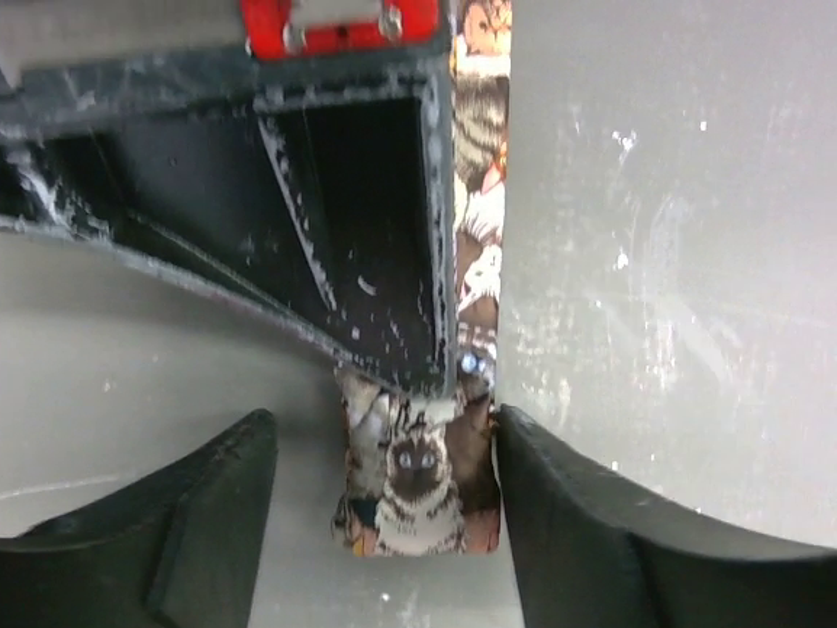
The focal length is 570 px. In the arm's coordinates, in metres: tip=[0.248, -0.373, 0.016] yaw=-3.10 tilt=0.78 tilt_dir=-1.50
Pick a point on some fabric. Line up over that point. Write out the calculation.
Fabric: pixel (422, 496)
Spot straight below the gripper: (383, 421)
Gap right in the picture ≈ 0.010 m
Gap up in the picture ≈ -0.010 m
Picture right, in the arm's axes = (cos(yaw), sin(yaw)) = (cos(-3.10), sin(-3.10)) = (-0.999, -0.042)
Picture up, in the arm's axes = (-sin(yaw), cos(yaw)) = (0.042, -0.999)
Move = gap right × picture right + gap up × picture up = 0.010 × (-0.999, -0.042) + (-0.010) × (0.042, -0.999) = (-0.010, 0.010) m
Target = tip + move = (0.248, -0.373) + (-0.010, 0.010) = (0.238, -0.363) m
Length of the move = √((-0.010)² + 0.010²) = 0.014 m
Lined up to begin with (within 0.02 m)? 0.014 < 0.02, so yes
